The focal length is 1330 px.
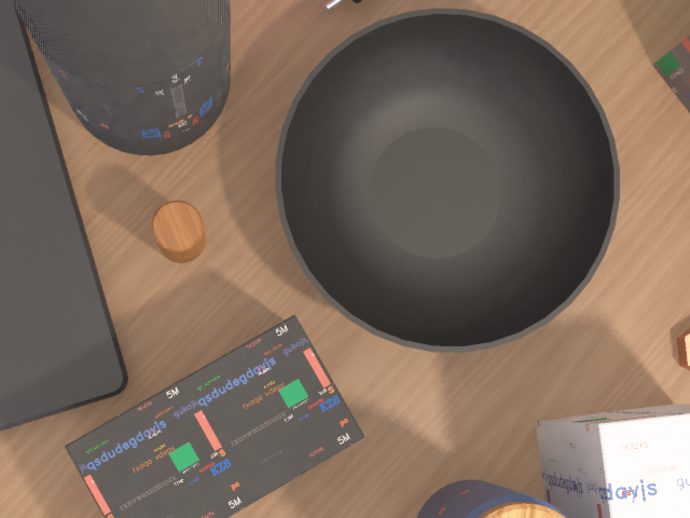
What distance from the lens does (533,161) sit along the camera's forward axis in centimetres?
70.8

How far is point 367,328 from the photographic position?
65.0 cm

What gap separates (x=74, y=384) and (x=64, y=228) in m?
0.080

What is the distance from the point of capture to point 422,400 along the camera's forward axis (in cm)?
69.9

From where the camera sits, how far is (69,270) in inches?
26.75

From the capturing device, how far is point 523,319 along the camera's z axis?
669mm

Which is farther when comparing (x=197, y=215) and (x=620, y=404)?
(x=620, y=404)

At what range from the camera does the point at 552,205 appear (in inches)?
27.59

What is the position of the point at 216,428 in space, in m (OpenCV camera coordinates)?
(-0.060, 0.079, 0.618)

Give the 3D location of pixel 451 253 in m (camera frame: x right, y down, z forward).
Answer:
(0.056, -0.003, 0.705)

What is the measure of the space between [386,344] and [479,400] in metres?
0.057

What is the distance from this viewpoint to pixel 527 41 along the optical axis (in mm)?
676

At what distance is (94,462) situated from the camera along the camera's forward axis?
0.612m

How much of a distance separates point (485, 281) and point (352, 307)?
0.263 ft

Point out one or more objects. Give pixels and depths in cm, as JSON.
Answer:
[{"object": "bowl", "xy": [447, 180], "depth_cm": 70.9}, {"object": "cylinder", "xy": [179, 231], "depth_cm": 64.1}, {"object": "box", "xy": [220, 434], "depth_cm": 61.8}]

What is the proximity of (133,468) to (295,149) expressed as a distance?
17.9 cm

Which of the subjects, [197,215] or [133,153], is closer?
[197,215]
